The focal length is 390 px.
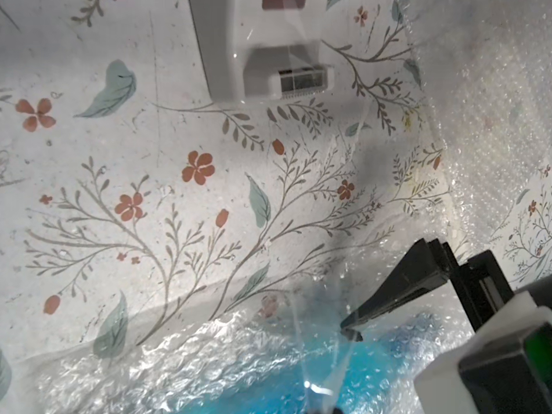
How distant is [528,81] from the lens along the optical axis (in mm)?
359

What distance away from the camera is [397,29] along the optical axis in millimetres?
252

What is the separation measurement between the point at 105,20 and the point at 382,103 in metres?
0.169

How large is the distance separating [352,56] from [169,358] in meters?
0.193

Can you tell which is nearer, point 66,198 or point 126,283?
point 66,198

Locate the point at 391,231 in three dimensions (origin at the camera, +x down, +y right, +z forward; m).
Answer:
(0.018, 0.092, 0.297)

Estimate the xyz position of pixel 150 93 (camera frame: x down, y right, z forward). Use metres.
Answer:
(-0.047, -0.055, 0.182)

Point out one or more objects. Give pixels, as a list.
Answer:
- clear tape strip [316,341]

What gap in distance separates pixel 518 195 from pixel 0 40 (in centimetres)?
45.0

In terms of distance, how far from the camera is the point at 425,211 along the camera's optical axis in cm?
31.6

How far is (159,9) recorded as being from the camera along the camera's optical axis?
0.177m

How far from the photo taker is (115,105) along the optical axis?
0.577 ft

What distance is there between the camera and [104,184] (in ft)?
0.593

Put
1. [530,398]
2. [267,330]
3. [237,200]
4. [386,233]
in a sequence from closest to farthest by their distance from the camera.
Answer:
[530,398], [237,200], [267,330], [386,233]

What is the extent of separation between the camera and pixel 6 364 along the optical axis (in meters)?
0.177

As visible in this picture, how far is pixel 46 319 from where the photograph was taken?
181 millimetres

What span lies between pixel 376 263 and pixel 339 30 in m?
0.160
